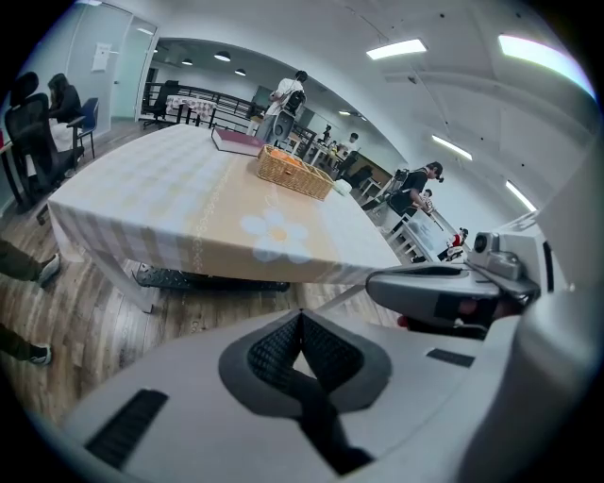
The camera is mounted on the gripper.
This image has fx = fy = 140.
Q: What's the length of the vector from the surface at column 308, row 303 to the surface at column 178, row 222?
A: 109.1cm.
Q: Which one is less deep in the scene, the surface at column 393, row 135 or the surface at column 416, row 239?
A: The surface at column 416, row 239.
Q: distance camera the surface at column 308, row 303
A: 111.1cm.
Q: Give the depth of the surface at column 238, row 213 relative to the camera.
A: 29.5cm.
